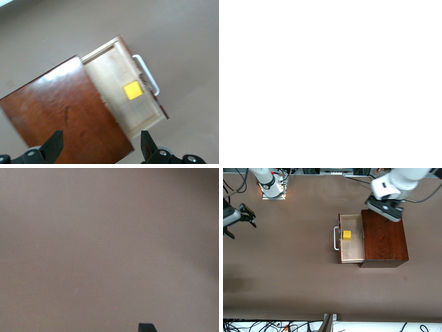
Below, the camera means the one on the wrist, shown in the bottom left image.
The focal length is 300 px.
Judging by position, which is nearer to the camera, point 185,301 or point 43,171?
point 43,171

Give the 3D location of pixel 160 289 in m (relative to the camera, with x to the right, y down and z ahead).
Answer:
(0.110, 0.084, 0.676)

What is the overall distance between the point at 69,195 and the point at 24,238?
0.454ft

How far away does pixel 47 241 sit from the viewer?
0.647 meters

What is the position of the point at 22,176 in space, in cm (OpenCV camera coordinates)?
(-19.5, -16.6, 63.3)

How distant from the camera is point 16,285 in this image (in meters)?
0.646

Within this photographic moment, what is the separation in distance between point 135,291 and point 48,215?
0.254 meters

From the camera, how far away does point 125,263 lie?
665 millimetres

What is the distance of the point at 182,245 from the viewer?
0.675 meters

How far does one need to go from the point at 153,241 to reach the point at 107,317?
195 millimetres

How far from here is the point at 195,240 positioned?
677mm

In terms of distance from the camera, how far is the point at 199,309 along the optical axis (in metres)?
0.686

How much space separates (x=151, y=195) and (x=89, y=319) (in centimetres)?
30.5

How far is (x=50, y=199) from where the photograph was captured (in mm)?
642

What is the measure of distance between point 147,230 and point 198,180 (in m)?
0.159

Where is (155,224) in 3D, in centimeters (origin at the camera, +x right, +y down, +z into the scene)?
(10.1, -5.8, 66.7)

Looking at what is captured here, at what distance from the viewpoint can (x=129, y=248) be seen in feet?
2.180

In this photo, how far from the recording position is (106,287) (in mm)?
664

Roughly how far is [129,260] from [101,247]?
67 millimetres
